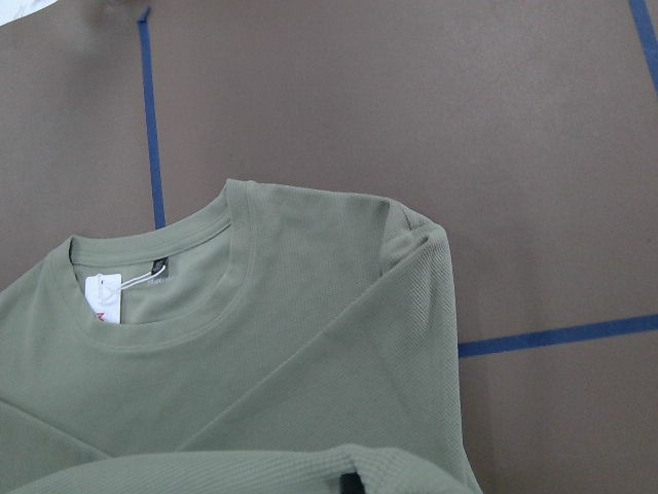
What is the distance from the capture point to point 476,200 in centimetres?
34.4

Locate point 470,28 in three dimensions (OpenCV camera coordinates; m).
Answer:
(0.108, -0.167, 0.365)

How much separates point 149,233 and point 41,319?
0.424 ft

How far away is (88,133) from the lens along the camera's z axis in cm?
44.5

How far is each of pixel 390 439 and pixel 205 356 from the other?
0.156 meters

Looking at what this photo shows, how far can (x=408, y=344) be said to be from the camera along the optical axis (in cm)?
33.5

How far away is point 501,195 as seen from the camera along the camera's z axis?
0.340m

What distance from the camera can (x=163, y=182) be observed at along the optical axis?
415mm

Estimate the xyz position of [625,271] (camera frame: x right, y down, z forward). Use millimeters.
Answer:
(194, 17, 311)

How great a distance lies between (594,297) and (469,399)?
0.107 meters

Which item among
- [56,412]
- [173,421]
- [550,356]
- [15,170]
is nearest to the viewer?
[550,356]

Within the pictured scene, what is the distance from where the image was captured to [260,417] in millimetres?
357

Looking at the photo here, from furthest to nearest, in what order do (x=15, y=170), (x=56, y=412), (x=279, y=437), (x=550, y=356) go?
1. (x=15, y=170)
2. (x=56, y=412)
3. (x=279, y=437)
4. (x=550, y=356)

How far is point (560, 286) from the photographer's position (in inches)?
12.59

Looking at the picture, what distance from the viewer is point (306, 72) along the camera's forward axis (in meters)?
0.395

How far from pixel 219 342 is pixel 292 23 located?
27.4 cm

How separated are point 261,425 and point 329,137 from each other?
22.8cm

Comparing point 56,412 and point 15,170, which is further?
point 15,170

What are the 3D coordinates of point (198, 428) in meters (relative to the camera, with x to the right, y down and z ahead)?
(-0.102, 0.142, 0.368)

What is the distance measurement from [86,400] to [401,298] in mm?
277

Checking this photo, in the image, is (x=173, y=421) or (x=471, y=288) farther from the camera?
(x=173, y=421)

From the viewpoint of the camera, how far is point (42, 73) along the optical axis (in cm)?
47.2

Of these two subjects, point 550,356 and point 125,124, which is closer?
point 550,356
